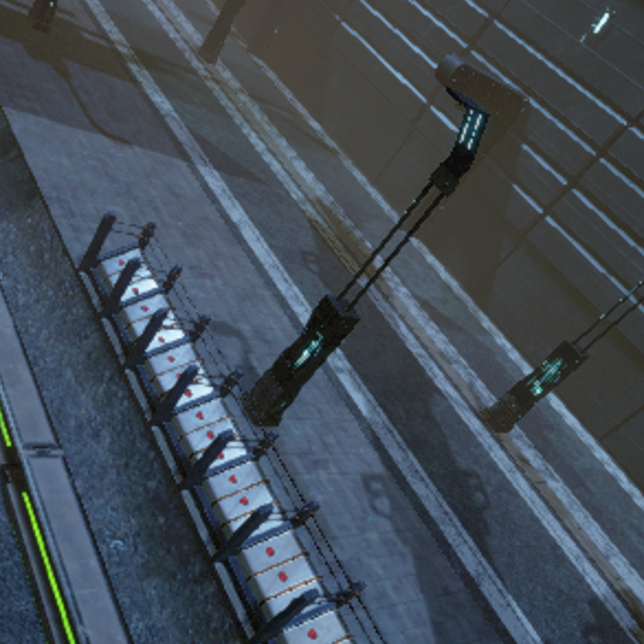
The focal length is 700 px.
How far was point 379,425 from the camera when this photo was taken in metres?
14.5

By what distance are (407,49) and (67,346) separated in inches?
769

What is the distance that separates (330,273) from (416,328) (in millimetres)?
2688

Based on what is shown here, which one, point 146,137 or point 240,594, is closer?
point 240,594

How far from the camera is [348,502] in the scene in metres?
11.9

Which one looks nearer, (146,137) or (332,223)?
(146,137)

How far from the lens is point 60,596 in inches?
302

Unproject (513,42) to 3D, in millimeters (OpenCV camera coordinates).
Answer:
(5304, -8015, 24501)

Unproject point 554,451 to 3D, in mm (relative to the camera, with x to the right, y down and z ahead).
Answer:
(5591, 3366, 18760)

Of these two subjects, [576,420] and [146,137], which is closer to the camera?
[146,137]

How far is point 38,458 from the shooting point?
893 centimetres

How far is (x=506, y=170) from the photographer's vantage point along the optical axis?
945 inches

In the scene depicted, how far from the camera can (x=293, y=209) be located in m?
21.0

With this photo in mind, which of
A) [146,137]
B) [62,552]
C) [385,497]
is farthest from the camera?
[146,137]

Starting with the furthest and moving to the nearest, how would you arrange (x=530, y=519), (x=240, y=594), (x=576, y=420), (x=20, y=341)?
(x=576, y=420) → (x=530, y=519) → (x=20, y=341) → (x=240, y=594)

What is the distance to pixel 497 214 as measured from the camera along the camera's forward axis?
79.3 ft

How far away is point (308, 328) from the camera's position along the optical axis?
37.9 ft

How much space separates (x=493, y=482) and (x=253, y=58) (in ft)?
74.4

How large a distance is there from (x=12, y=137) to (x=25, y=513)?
926 cm

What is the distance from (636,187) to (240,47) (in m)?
17.7

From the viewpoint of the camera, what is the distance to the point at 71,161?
50.2 ft

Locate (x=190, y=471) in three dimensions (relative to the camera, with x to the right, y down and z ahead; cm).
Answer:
(-183, 208, 949)

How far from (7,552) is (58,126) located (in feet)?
36.2
